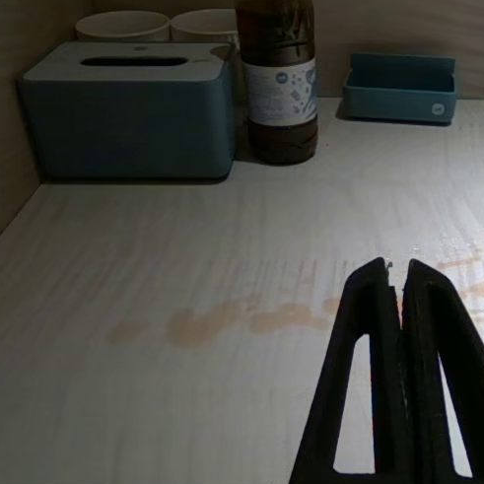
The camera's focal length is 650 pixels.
1. Not the length, the width: how wide is the white care label at <278, 85>? Tell me briefly.
I'd estimate 2 inches.
2. Judging from the image, how far is the brown stain at <194, 329> from the white care label at <278, 85>? Tell me briefly.
Looks like 9 inches.
3. How much distance separates the camera from the white care label at <278, 85>? Tell me briefly.
Maybe 21 inches.
4. Tell me the distance from the viewpoint to the brown stain at <194, 329>. Tell me briefly.
Around 16 inches.
